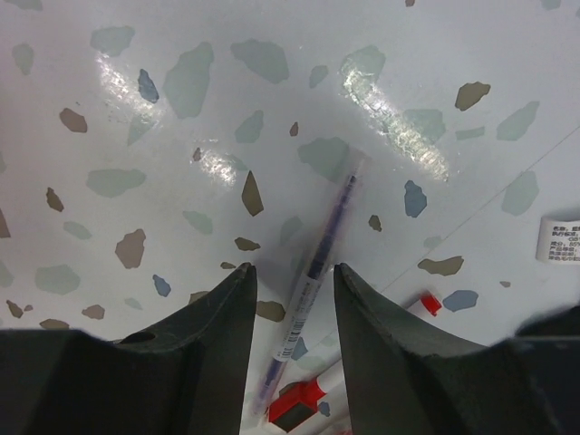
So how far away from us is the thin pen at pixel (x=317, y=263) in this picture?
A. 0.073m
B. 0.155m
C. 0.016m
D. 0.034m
B. 0.155m

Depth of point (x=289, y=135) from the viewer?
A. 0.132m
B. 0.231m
A. 0.132m

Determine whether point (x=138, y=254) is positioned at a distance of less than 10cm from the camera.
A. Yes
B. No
B. No

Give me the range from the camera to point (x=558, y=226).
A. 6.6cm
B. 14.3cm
B. 14.3cm

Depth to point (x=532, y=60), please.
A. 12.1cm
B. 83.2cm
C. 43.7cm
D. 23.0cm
A. 12.1cm

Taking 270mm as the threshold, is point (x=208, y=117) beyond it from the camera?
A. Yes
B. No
B. No

